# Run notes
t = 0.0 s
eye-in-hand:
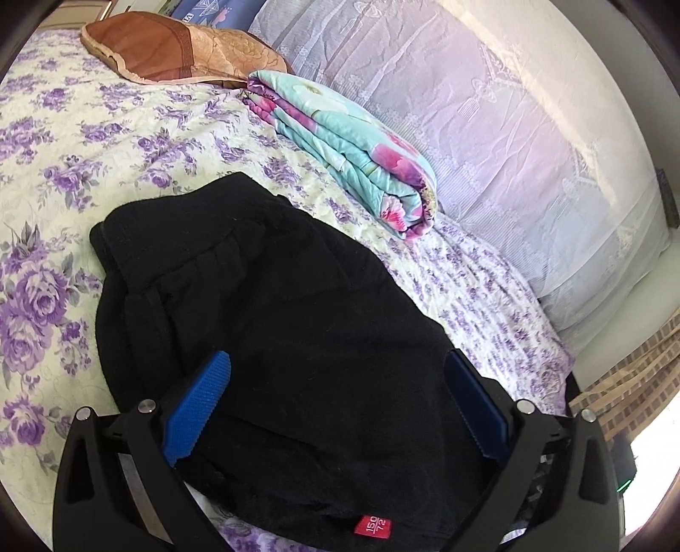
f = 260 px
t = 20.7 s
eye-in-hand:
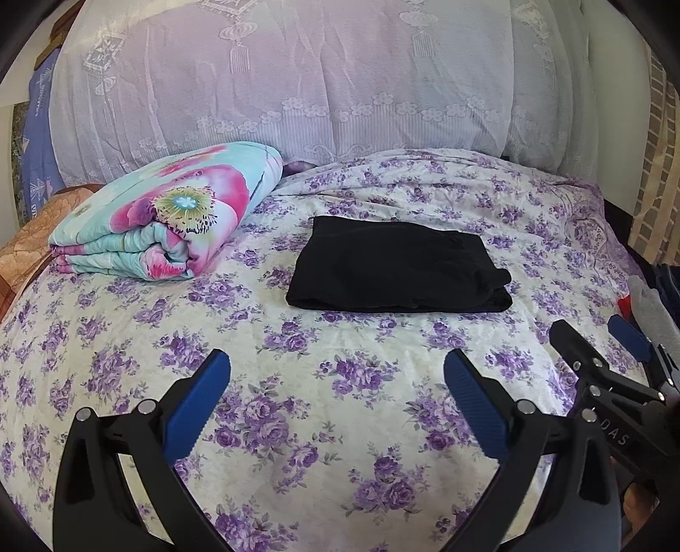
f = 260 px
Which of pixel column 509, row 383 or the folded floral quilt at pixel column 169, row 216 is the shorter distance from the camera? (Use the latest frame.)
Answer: pixel column 509, row 383
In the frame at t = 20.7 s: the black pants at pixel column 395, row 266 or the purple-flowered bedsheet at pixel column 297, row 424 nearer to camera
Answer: the purple-flowered bedsheet
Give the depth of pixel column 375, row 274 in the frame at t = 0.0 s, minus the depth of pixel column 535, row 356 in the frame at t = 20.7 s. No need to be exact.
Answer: -4 cm
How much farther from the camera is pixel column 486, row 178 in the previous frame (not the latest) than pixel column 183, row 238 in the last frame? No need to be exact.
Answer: 43 cm
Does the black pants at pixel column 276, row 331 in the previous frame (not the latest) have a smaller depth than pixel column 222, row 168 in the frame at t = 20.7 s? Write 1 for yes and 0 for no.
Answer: 1
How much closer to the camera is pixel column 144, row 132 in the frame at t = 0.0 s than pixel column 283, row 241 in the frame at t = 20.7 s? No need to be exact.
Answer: 26 cm
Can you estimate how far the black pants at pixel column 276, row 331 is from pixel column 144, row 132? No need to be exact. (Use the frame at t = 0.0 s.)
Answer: 22 cm
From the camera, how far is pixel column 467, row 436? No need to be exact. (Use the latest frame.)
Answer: 16 cm
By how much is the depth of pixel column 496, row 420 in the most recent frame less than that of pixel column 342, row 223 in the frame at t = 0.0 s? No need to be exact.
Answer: 26 cm
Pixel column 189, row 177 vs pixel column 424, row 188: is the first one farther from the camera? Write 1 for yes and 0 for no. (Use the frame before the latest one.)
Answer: 0
